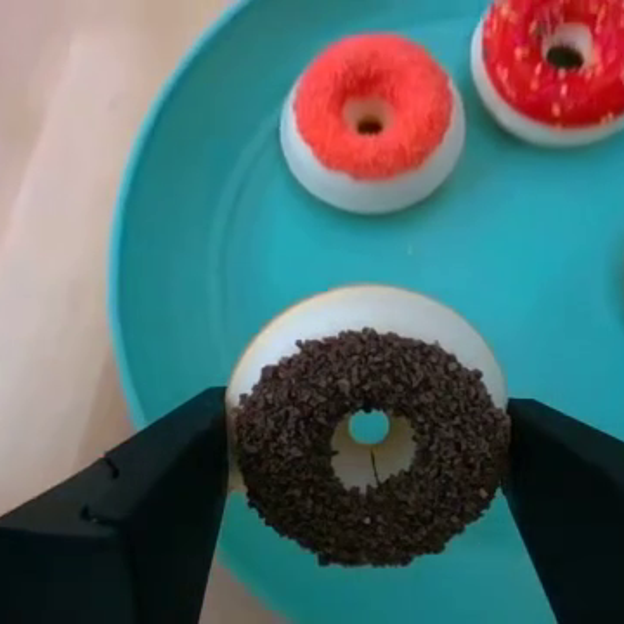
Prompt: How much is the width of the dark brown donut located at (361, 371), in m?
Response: About 0.044 metres

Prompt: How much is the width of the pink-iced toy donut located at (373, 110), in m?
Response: About 0.047 metres

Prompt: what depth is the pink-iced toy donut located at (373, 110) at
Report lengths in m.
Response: About 0.152 metres

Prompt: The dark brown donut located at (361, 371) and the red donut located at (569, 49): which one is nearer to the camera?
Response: The dark brown donut

